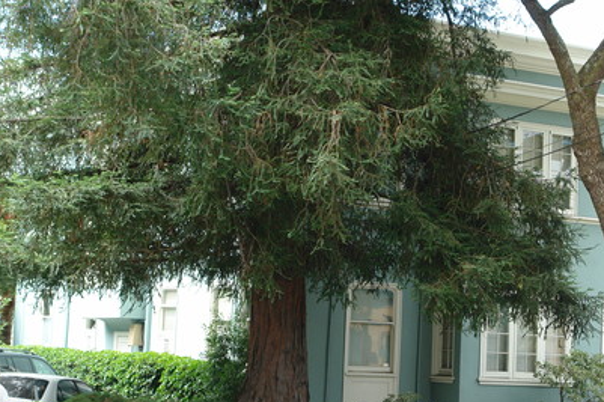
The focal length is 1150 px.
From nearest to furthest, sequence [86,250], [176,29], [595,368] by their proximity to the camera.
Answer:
[176,29]
[86,250]
[595,368]

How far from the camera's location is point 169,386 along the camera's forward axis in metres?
24.2

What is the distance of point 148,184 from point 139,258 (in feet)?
6.39

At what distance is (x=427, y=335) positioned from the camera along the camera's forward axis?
23.7 meters

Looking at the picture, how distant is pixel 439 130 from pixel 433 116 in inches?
47.9

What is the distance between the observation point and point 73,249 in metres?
16.6

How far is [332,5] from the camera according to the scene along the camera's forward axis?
1688cm

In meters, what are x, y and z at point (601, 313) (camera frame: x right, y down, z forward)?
(5.35, 2.02, 20.24)

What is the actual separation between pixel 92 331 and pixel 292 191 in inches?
813

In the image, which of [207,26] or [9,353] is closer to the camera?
[207,26]

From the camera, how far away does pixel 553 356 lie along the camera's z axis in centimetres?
2383

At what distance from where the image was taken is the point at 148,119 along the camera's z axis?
1477 centimetres

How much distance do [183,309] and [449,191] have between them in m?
11.8

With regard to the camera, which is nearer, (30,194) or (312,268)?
(30,194)

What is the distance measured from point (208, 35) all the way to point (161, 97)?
1320 millimetres

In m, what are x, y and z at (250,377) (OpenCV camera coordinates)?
(-0.84, 2.89, 18.91)

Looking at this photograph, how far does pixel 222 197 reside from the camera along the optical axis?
15736mm

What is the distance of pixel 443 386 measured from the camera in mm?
23263

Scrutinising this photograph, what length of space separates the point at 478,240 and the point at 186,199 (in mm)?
4653

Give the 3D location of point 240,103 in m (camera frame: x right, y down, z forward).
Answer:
(-0.79, -1.26, 14.93)

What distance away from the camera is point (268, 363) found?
1876 centimetres

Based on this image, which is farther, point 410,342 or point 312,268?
point 410,342

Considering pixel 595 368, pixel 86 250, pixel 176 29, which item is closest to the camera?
pixel 176 29
